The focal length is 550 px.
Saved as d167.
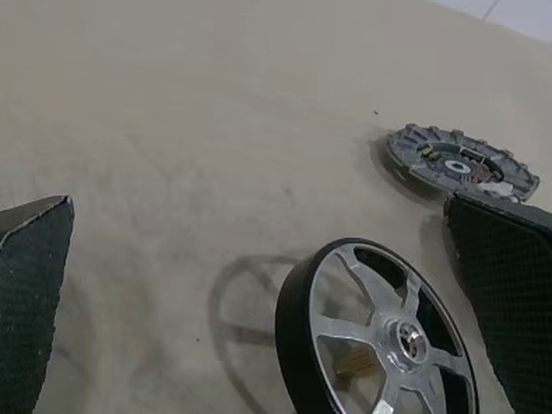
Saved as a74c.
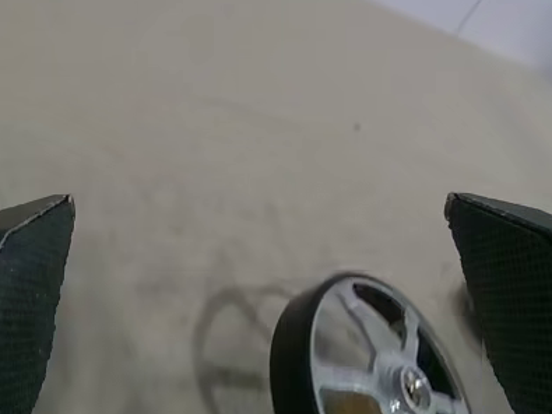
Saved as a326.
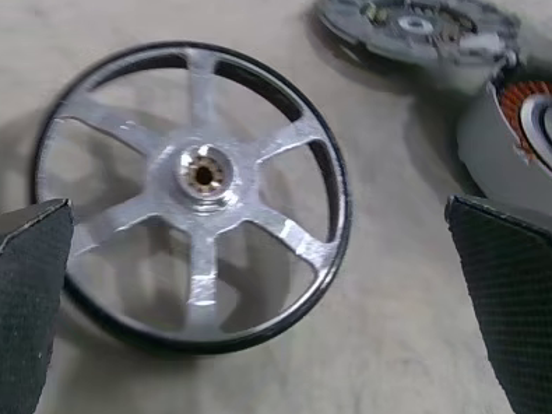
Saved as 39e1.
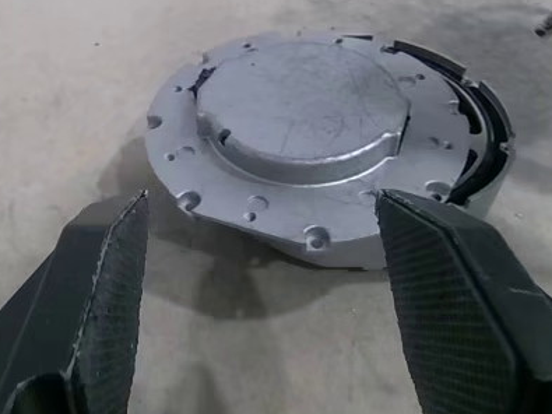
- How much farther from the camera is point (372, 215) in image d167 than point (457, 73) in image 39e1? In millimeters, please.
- 126 mm
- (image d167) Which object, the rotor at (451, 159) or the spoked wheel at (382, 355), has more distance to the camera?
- the rotor
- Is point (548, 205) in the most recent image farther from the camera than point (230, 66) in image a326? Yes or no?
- yes
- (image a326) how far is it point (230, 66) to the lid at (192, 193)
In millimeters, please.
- 44 mm
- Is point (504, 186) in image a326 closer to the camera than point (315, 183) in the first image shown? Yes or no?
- yes
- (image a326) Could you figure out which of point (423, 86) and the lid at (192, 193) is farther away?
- point (423, 86)
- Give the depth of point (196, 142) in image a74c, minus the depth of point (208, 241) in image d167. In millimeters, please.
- 54 mm
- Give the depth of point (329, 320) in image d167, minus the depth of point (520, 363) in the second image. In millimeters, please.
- 106 mm
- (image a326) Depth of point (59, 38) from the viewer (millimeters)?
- 198 mm
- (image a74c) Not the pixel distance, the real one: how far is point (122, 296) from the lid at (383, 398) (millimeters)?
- 95 mm
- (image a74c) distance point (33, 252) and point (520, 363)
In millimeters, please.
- 75 mm
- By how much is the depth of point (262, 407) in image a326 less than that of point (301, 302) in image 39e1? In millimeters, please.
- 26 mm
